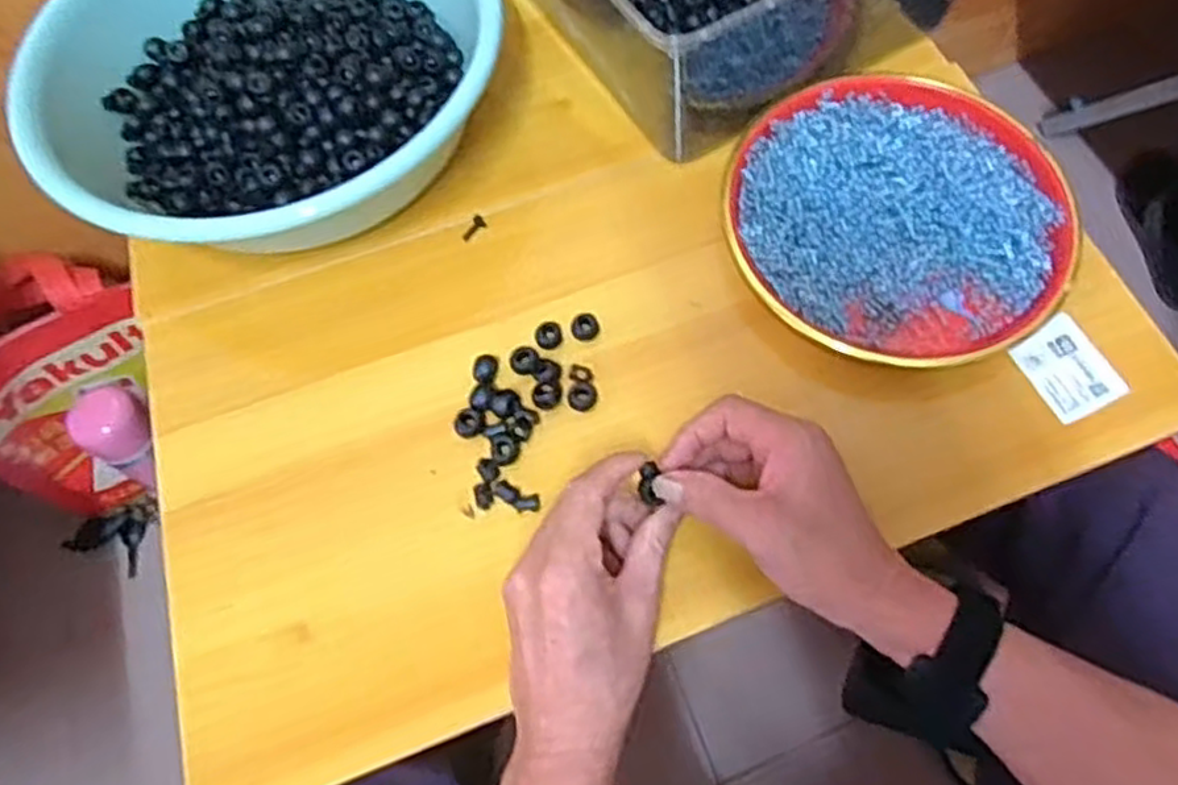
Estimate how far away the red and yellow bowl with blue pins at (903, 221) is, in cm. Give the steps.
Opposite edges: (724, 221), (1079, 221)
Actual size ~ 23.2 cm
Size in the image = 1079 - 724 = 355 px
Focal length ~ 850 px
Depth = focal length * actual size / size in the image = 850 * 23.2 / 355 = 55.5 cm
